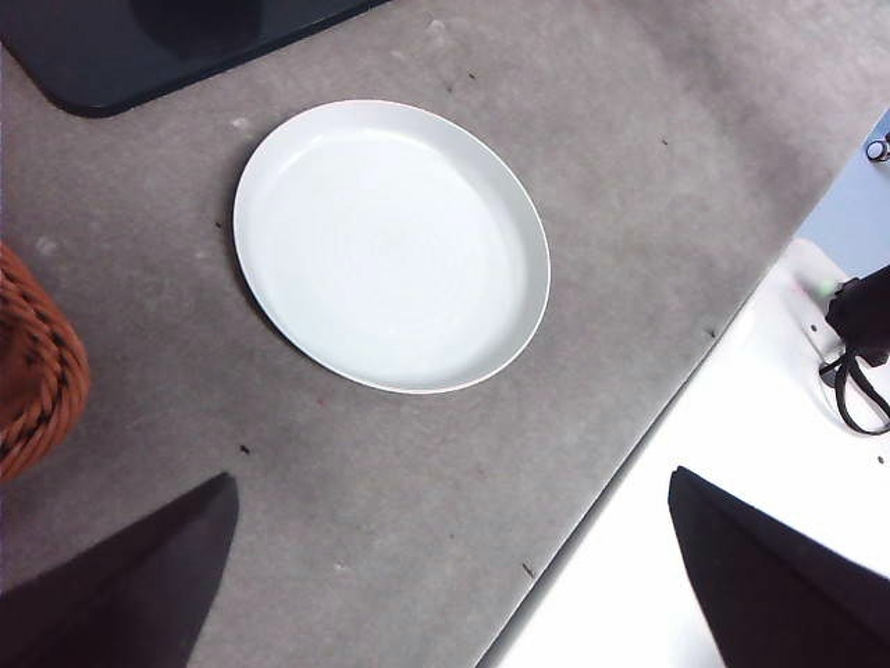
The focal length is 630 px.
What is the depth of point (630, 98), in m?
0.510
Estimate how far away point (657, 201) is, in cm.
47.9
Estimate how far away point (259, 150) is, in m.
0.349
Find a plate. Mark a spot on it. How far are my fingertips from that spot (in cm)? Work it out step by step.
Where the fingertips would meet: pixel (460, 486), depth ≈ 12.3 cm
Plate: pixel (299, 167), depth ≈ 36.6 cm
Ahead = object depth − fingertip depth = 36.6 − 12.3 = 24.3 cm
Right of the fingertips ≈ -9.1 cm
Down from the fingertips ≈ -12.6 cm
Straight-line distance = √(ahead² + right² + down²) = √(24.3² + (-9.1)² + (-12.6)²) = 28.8 cm
